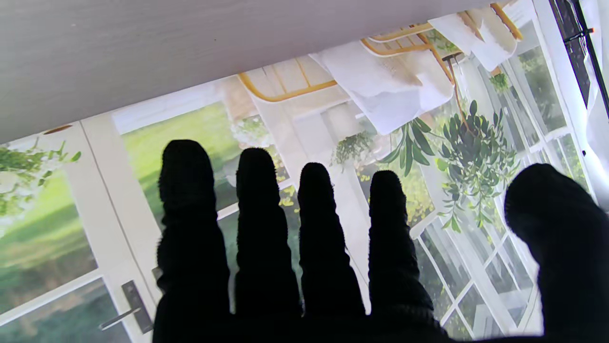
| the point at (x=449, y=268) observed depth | 595 mm |
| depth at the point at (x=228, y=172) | 427 mm |
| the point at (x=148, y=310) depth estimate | 352 mm |
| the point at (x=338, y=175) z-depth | 508 mm |
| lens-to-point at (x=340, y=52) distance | 548 mm |
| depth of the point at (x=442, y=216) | 616 mm |
